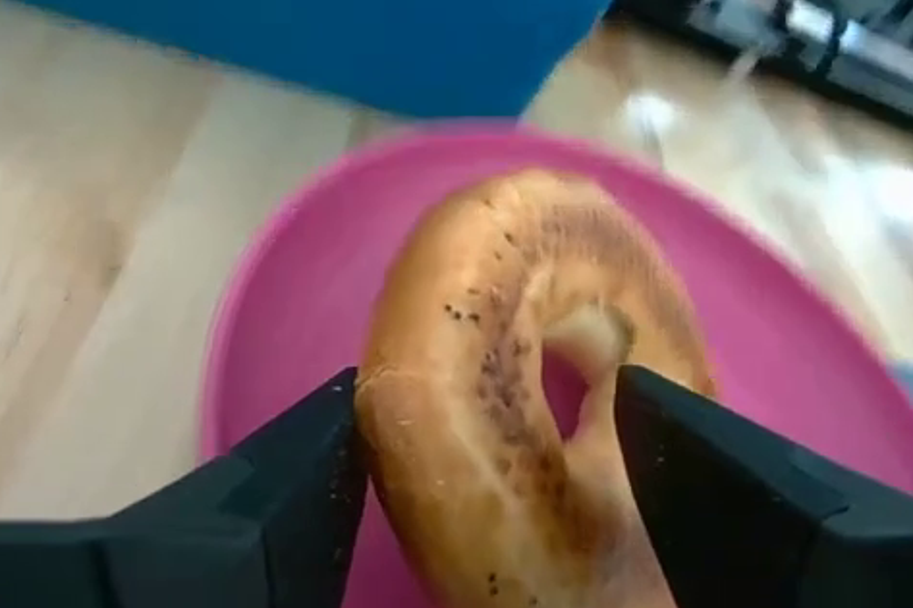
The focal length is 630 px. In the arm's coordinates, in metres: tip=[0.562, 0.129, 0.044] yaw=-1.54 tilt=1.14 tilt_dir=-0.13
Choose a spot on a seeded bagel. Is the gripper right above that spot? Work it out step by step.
Seeded bagel: pixel (502, 375)
Going straight down, the gripper lands at: (502, 388)
Gap right in the image ≈ -0.005 m
Gap up in the image ≈ -0.006 m (measured in the arm's xy plane; from this camera angle, the point appears above the landing spot)
Image right, in the arm's axes = (cos(yaw), sin(yaw)) = (cos(-1.54), sin(-1.54)) = (0.031, -1.000)
Image up, in the arm's axes = (-sin(yaw), cos(yaw)) = (1.000, 0.031)
Move = gap right * image right + gap up * image up = -0.005 * (0.031, -1.000) + (-0.006) * (1.000, 0.031) = (-0.006, 0.005) m
Goal = tip + move = (0.562, 0.129) + (-0.006, 0.005) = (0.556, 0.134) m
Distance to move = sqrt((-0.006)^2 + 0.005^2) = 0.008 m
Lined up (within 0.02 m)? 0.008 < 0.02, so yes
